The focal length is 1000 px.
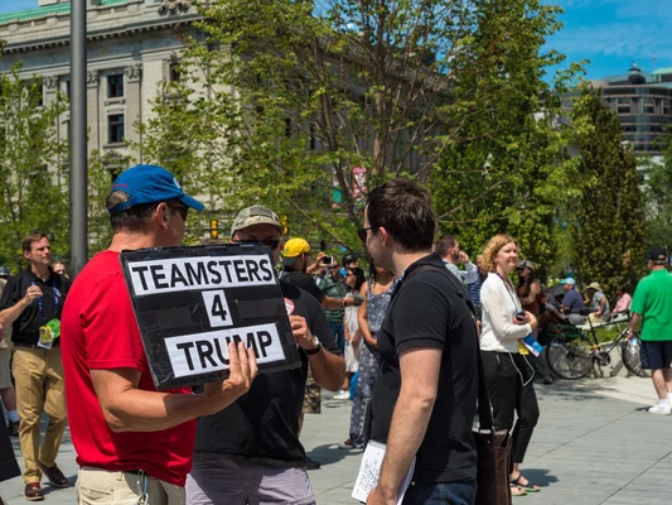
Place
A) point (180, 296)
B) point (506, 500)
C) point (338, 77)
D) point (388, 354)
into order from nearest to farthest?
1. point (180, 296)
2. point (388, 354)
3. point (506, 500)
4. point (338, 77)

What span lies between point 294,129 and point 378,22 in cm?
221

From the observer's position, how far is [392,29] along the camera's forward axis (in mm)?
14996

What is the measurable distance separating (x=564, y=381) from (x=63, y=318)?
46.5 ft

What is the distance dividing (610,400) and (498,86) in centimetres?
484

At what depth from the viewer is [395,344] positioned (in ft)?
11.6

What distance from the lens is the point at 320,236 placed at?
53.9 feet

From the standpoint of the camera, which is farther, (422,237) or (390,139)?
(390,139)

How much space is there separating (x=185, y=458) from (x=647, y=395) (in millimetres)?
12385

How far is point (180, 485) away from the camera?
10.6 feet

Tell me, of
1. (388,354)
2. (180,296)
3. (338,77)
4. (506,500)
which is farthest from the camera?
(338,77)

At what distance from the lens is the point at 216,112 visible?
50.4 ft

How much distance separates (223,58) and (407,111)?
3.09m

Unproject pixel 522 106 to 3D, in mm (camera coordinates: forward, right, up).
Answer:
(15787, 2951, 2303)

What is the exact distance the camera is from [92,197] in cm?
4305

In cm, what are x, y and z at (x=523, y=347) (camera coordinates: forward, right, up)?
(755, 142, -72)

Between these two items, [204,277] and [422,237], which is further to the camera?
[422,237]

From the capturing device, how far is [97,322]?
2958 millimetres

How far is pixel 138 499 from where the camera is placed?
3.07 meters

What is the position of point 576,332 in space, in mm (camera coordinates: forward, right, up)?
(16283, 3927, -1306)

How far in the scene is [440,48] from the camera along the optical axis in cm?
1545

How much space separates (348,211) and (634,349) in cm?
530

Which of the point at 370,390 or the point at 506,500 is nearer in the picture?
the point at 506,500
